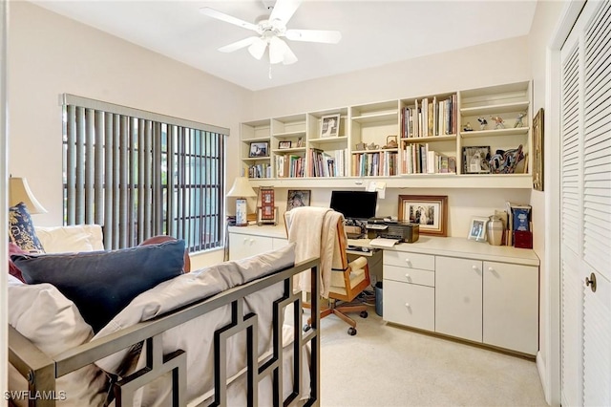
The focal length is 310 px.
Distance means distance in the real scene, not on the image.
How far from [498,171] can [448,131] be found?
0.55 m

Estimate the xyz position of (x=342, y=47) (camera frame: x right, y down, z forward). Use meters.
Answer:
(0.34, -1.45, 2.85)

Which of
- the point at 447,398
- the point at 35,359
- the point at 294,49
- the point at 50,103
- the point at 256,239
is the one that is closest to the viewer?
the point at 35,359

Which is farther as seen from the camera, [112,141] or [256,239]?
[256,239]

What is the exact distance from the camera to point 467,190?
2.92 metres

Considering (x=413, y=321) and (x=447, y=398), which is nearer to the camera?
(x=447, y=398)

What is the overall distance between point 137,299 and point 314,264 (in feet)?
2.64

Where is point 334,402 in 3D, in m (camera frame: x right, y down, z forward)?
(0.17, 1.14, 1.76)

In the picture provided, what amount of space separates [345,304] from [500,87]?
240 centimetres

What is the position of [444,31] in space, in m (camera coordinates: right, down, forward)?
(1.15, -1.42, 2.54)

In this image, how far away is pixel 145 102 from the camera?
2.97 m

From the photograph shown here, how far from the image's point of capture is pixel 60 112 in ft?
7.97

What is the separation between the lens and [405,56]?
9.91ft

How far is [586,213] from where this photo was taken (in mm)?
1248

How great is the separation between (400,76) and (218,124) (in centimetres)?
215

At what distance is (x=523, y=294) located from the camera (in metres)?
2.15

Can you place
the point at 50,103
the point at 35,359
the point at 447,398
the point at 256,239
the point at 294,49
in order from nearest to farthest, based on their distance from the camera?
the point at 35,359 < the point at 447,398 < the point at 50,103 < the point at 294,49 < the point at 256,239

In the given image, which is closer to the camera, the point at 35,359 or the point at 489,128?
the point at 35,359

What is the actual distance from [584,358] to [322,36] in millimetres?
2272

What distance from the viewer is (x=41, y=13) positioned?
7.52ft

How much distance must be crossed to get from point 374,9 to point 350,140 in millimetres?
1278

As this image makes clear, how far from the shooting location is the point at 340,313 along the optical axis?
2721mm

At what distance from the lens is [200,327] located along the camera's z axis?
3.05 feet
